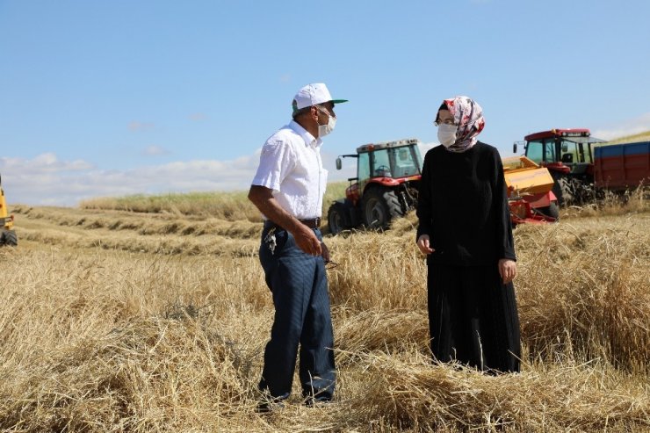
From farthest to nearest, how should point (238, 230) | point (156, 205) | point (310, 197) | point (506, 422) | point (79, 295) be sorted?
point (156, 205), point (238, 230), point (79, 295), point (310, 197), point (506, 422)

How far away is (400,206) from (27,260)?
6885 mm

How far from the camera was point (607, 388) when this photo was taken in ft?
11.3

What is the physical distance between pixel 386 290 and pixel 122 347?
2426mm

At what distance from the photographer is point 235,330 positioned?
180 inches

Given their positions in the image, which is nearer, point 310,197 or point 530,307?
point 310,197

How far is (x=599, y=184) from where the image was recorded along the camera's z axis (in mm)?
15586

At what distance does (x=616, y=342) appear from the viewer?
420cm

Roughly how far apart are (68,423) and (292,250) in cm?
127

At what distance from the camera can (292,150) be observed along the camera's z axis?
11.0ft

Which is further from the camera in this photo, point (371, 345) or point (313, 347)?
point (371, 345)

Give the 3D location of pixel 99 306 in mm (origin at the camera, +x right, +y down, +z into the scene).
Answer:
(-1759, 706, 5449)

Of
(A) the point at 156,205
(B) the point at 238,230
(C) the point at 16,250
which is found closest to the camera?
(C) the point at 16,250

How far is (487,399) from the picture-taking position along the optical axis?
2.97 meters

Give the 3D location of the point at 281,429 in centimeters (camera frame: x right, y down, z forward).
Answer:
(-20, 98, 322)

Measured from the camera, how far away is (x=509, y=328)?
3410 mm

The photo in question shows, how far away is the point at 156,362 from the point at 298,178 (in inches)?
43.7

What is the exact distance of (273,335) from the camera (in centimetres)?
347

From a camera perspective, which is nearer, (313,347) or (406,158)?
(313,347)

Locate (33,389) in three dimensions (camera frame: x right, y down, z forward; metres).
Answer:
(-1.35, 0.80, 3.25)

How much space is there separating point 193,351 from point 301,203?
918 mm

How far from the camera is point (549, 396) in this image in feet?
9.79

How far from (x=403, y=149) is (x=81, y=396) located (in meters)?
11.0
